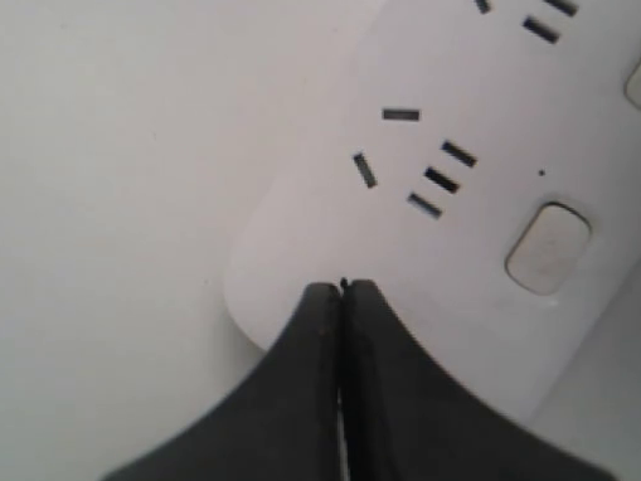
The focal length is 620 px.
point [639, 456] camera range ... 14.6 centimeters
depth to point [271, 43] ... 14.4 centimeters
camera-to-point [561, 300] distance ... 12.2 centimeters
range to point [345, 212] ... 12.3 centimeters
